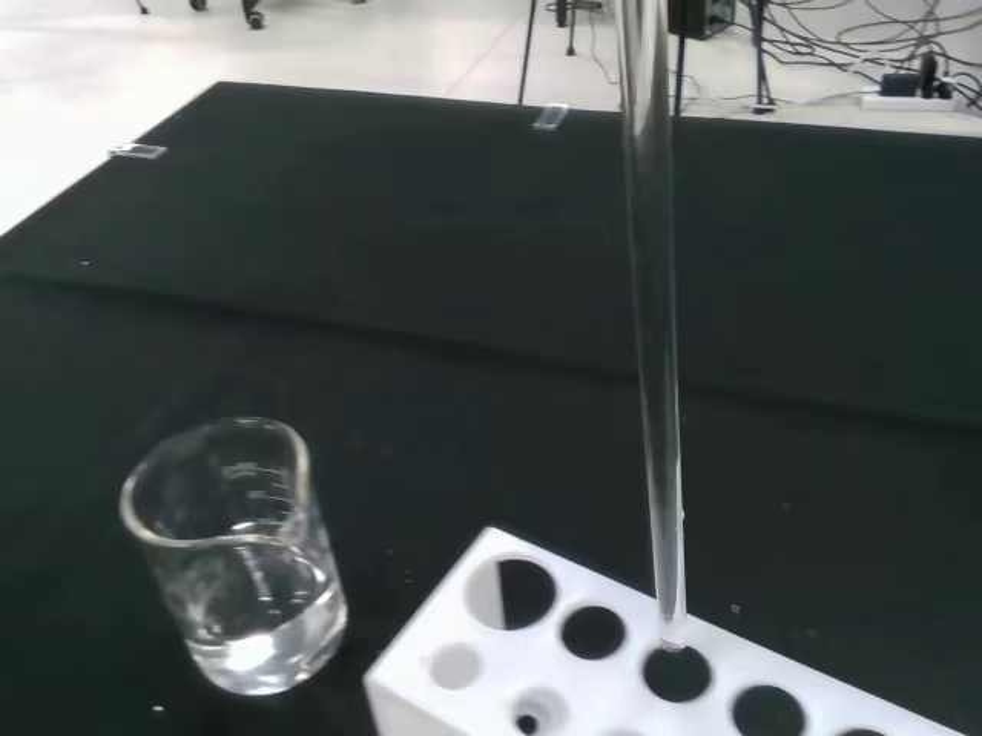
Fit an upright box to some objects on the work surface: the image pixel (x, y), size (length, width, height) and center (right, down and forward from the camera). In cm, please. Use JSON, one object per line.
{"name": "clear glass beaker", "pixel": [224, 515], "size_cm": [6.9, 6.7, 9.9], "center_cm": [-9.9, 8.0, 38.5]}

